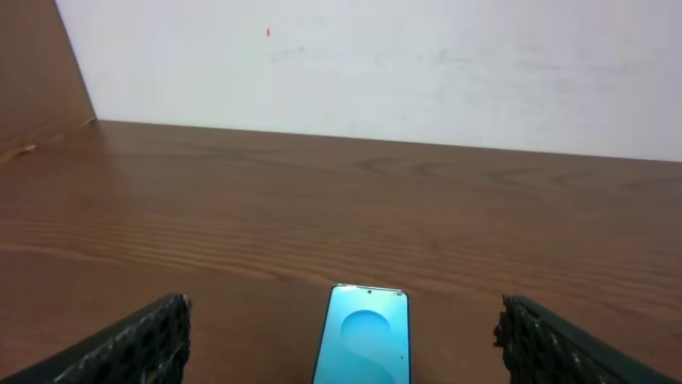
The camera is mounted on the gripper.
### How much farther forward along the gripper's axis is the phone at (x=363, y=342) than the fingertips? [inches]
4.7 inches

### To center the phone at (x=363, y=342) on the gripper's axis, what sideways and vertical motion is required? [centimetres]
1.6 centimetres to the right, 15.0 centimetres down

